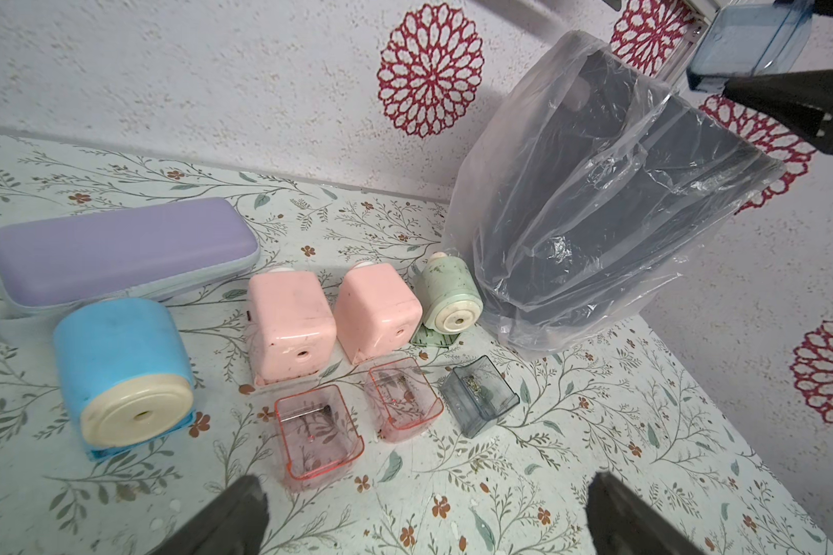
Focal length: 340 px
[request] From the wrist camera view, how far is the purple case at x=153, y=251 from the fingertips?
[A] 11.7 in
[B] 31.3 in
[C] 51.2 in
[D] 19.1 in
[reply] [A]
